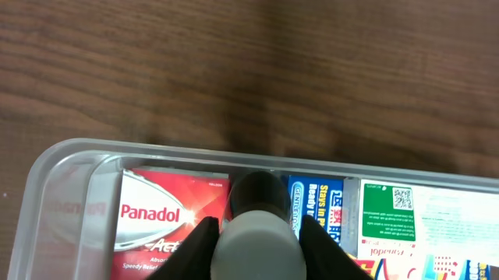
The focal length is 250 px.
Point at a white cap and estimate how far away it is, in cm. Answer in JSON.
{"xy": [257, 253], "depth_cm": 7.2}
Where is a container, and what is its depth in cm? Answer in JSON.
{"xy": [61, 203], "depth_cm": 11.6}
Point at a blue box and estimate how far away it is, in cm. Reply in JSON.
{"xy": [316, 193], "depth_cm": 18.6}
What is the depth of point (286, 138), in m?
0.215
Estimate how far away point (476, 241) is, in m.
0.178
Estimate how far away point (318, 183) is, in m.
0.187
